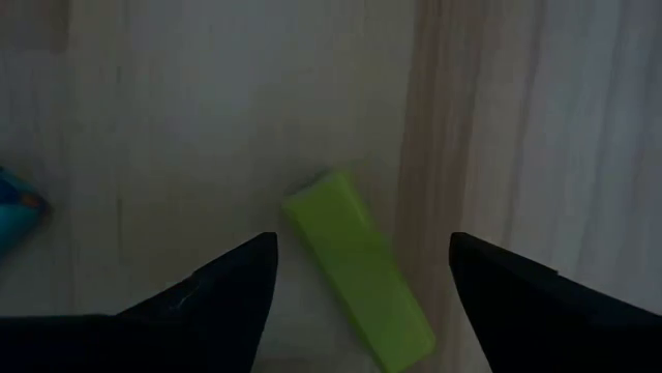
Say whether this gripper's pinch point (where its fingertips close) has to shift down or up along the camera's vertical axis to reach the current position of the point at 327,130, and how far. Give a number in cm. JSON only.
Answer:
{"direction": "up", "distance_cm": 3.9}

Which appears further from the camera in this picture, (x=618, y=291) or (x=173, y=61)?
(x=618, y=291)

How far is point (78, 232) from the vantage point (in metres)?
0.110

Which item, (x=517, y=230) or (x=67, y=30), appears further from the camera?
(x=517, y=230)

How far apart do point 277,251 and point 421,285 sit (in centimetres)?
5.9

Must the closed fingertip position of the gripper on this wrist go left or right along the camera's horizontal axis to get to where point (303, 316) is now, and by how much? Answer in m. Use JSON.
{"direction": "left", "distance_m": 0.022}

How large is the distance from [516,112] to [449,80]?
31 millimetres

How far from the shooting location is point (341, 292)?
114 mm

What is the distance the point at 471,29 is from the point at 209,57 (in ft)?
0.308

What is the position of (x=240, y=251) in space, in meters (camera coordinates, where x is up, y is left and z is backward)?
(-0.017, 0.025, -0.089)

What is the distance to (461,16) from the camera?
4.82 inches

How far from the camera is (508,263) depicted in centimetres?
8.2

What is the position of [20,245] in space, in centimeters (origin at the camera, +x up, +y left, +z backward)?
(-1.8, 10.1, -10.7)

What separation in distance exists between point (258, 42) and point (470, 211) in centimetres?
10.1

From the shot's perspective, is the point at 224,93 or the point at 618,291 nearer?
the point at 224,93

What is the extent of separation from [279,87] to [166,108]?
0.124ft

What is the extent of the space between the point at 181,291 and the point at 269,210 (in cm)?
5.5

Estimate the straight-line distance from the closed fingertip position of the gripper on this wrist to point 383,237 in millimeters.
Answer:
22

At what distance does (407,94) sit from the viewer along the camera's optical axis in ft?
0.403

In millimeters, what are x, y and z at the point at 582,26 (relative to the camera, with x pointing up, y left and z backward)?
(64, -98, -132)

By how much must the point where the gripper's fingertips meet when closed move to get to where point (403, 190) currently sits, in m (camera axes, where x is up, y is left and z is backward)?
(0.018, -0.016, -0.019)

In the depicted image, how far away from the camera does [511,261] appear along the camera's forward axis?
0.083 meters

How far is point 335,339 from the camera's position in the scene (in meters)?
0.131

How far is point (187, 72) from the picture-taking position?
10.9 centimetres

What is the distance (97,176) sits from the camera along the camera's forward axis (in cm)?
10.8
